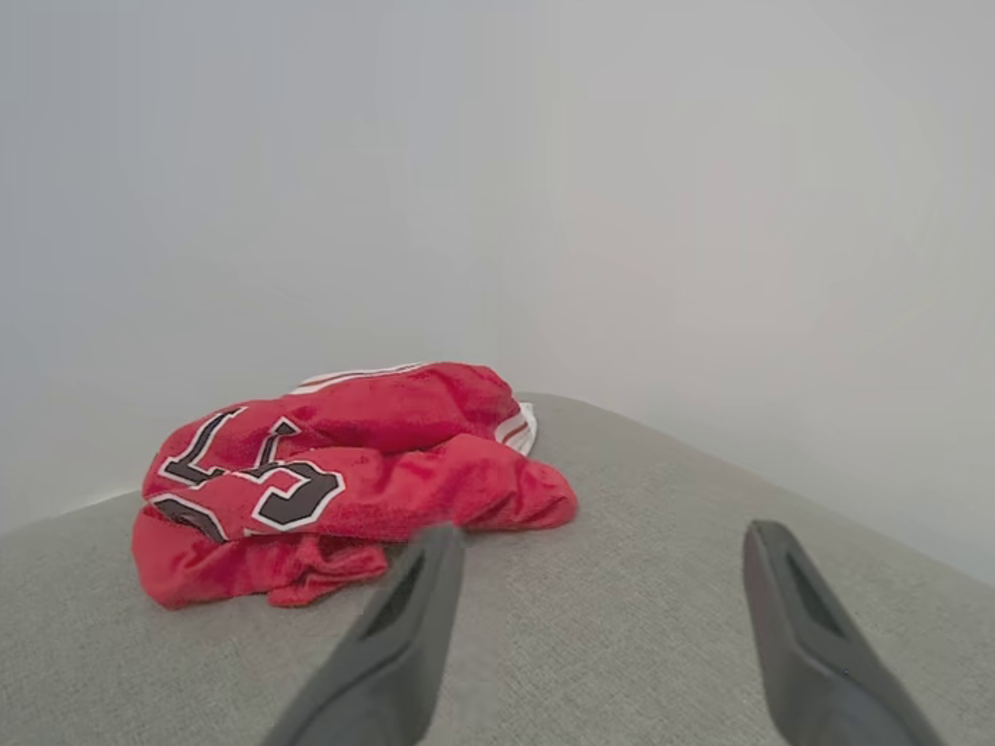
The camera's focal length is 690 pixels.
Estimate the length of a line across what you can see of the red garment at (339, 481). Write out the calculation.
True size ≈ 24.8 cm
Endpoints: (133, 547), (534, 420)
Size in the image = sqrt((534 - 133)^2 + (547 - 420)^2) = 421 px
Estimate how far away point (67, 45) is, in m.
0.638
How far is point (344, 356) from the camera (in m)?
0.903
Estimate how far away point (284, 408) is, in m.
0.388
